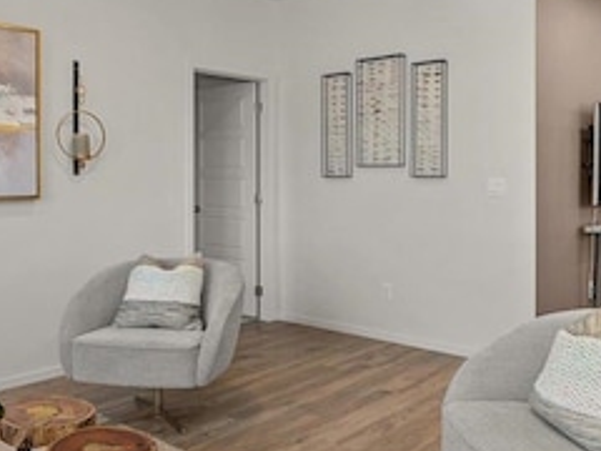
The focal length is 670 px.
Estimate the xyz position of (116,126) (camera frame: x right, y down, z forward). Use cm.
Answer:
(-122, -67, 442)

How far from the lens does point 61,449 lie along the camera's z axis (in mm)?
2012

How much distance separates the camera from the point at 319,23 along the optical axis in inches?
209

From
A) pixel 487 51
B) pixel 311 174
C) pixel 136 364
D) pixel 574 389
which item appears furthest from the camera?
pixel 311 174

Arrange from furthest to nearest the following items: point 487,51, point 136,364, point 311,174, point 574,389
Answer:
point 311,174 > point 487,51 > point 136,364 > point 574,389

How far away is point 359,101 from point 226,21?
1.21 meters

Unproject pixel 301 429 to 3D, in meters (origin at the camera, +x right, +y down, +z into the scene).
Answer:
(0.01, 0.99, 3.37)

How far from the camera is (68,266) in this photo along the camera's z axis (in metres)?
4.23

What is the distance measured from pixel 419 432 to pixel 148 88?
2.84 meters

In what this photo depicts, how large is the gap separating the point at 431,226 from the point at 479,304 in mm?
628

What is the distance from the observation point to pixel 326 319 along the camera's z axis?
17.9 ft

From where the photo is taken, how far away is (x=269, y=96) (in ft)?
18.3

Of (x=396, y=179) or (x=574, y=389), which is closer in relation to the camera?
(x=574, y=389)

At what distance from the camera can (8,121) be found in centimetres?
385

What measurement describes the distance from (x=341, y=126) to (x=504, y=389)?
10.3 feet

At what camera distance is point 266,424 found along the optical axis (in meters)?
3.43

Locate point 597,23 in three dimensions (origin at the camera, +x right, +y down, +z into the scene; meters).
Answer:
(2.30, -1.58, 5.08)

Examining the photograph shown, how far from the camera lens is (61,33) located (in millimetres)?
4094

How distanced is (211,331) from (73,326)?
2.36 feet

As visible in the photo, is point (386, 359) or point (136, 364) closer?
point (136, 364)

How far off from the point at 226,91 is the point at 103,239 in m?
2.00

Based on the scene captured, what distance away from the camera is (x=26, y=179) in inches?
156
